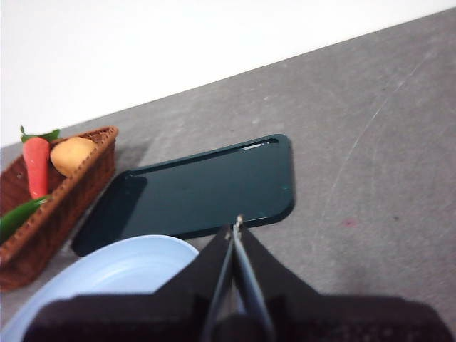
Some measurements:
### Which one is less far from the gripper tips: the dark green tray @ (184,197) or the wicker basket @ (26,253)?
dark green tray

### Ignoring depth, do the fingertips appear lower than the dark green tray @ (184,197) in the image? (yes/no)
yes

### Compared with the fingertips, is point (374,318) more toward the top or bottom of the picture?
bottom

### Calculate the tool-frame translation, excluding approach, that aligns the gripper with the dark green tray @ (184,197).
6.0 cm to the left and 9.9 cm down

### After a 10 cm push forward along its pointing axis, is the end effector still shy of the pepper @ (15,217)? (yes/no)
yes

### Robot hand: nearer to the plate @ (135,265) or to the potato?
plate

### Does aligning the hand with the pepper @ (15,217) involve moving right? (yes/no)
no

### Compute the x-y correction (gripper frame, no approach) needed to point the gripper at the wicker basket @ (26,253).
21.8 cm to the left and 13.2 cm down

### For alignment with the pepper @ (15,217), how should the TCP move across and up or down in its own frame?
28.1 cm to the left and 13.5 cm down

